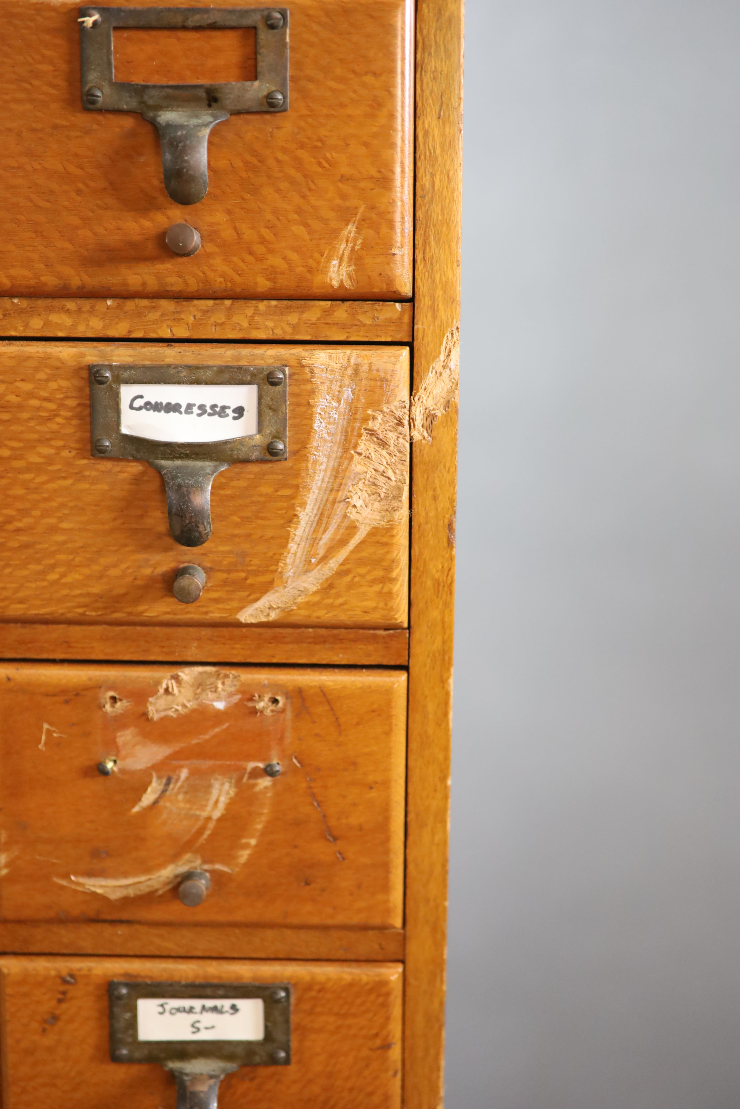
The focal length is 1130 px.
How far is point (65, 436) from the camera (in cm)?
43.2
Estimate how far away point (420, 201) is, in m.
0.428
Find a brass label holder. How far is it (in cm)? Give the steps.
Pixel: (184, 101)
Edges: (82, 77), (286, 90)
Size in the image = √((286 − 82)² + (90 − 77)²) = 204 px
Actual size ≈ 7.4 cm
Distance from the camera = focal length × actual size / size in the image = 1130 × 7.4 / 204 = 41.0 cm
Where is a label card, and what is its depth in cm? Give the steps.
Pixel: (189, 411)
Edges: (121, 411), (256, 413)
Size in the image = √((256 − 121)² + (413 − 411)²) = 135 px
Actual size ≈ 5.1 cm
Distance from the camera = focal length × actual size / size in the image = 1130 × 5.1 / 135 = 42.7 cm
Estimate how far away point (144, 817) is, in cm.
45.0
